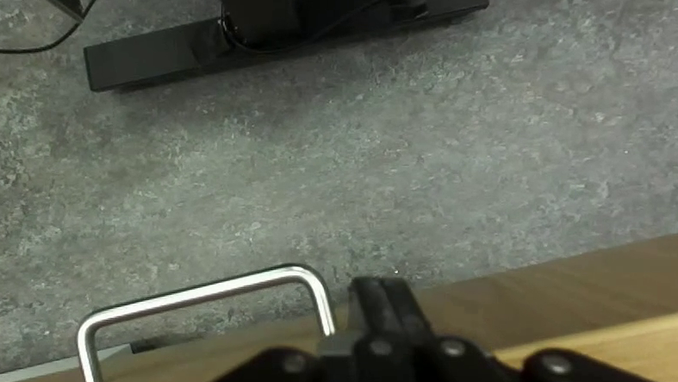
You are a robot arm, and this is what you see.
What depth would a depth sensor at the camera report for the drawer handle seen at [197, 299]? Its depth is about 254 millimetres.
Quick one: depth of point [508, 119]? It's about 1024 millimetres away.
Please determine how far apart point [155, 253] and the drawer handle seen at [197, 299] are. Just about 838 millimetres.
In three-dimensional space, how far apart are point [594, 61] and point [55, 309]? Looks like 966 millimetres.
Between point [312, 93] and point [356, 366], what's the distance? Approximately 944 millimetres.
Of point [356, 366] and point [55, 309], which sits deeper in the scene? Looks like point [55, 309].
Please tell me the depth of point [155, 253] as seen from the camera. I'd estimate 1049 millimetres.
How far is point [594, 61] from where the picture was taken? The depth is 1021 millimetres.
